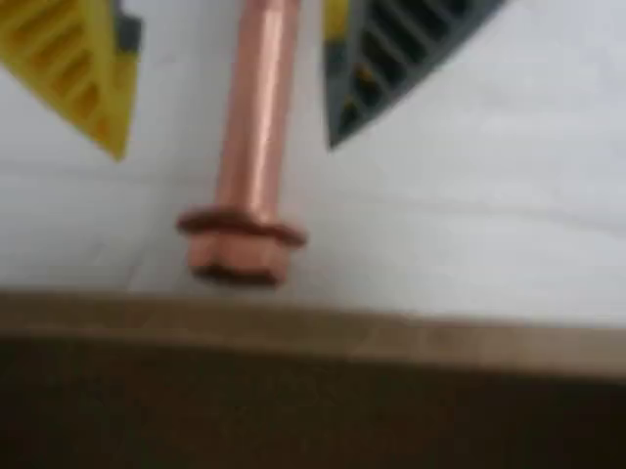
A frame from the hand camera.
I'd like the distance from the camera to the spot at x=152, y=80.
The depth is 0.150 metres.
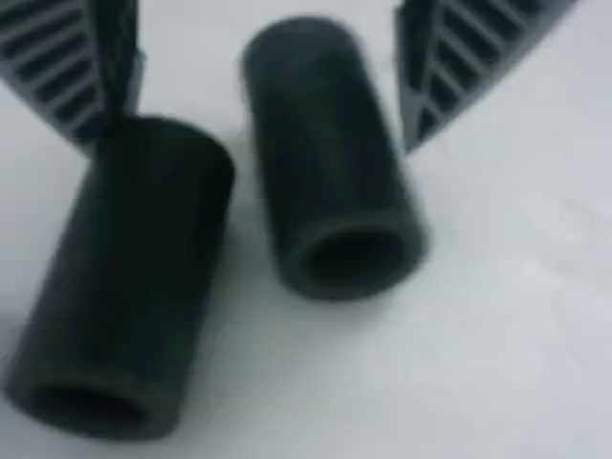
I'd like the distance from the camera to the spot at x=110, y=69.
The depth is 0.082 metres.
